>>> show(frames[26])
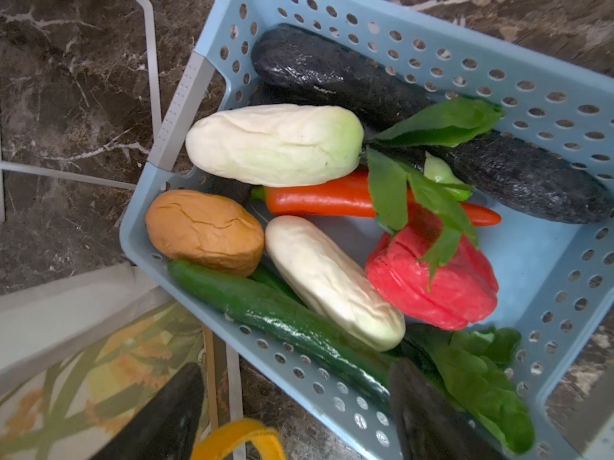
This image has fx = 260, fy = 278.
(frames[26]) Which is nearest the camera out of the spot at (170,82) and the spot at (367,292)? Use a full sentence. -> The nearer to the camera, of the spot at (170,82) and the spot at (367,292), is the spot at (367,292).
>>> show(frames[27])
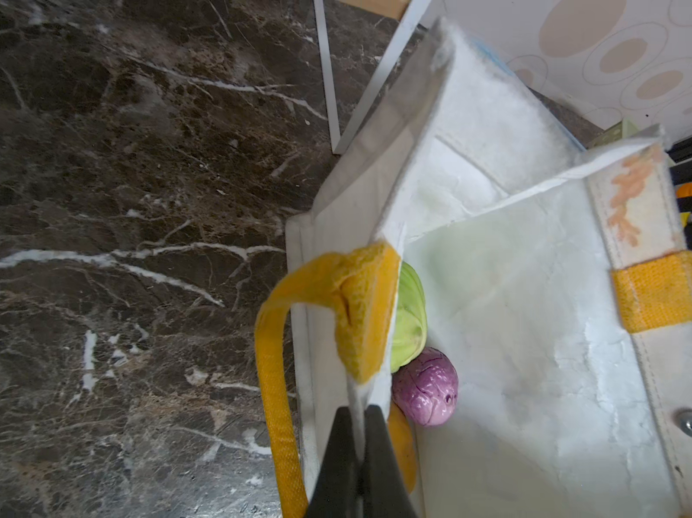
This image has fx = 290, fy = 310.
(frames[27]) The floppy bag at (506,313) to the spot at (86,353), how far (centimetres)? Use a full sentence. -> The distance of the floppy bag at (506,313) from the spot at (86,353) is about 31.9 centimetres.
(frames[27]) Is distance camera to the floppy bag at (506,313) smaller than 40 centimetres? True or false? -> True.
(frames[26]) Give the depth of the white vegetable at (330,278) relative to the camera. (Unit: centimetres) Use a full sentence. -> From the lens, the white vegetable at (330,278) is about 18.3 centimetres away.
